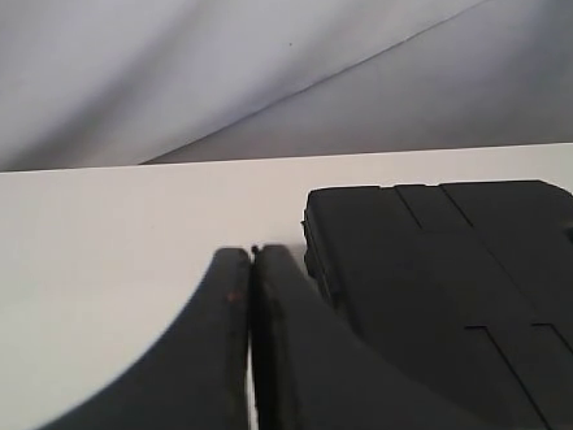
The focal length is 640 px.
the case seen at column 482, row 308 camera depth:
0.378 m
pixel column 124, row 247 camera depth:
0.556 m
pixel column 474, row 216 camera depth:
0.483 m
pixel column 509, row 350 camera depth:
0.347 m
